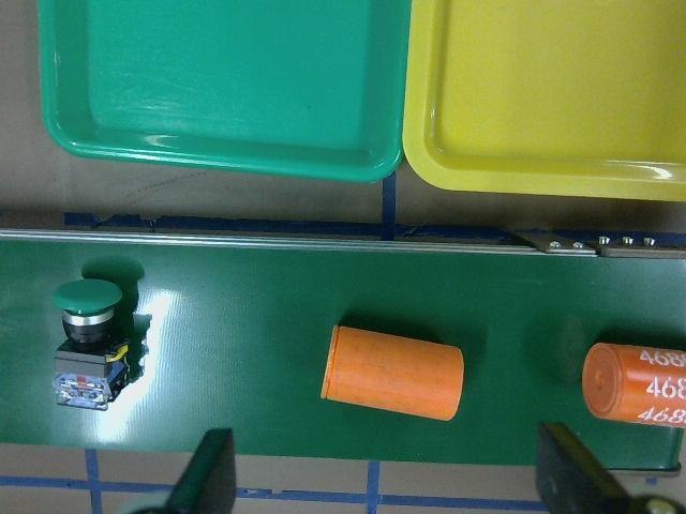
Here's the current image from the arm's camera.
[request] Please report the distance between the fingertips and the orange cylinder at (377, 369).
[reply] 13.7 centimeters.
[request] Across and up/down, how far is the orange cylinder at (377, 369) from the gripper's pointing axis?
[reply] 0.7 centimeters right; 2.4 centimeters down.
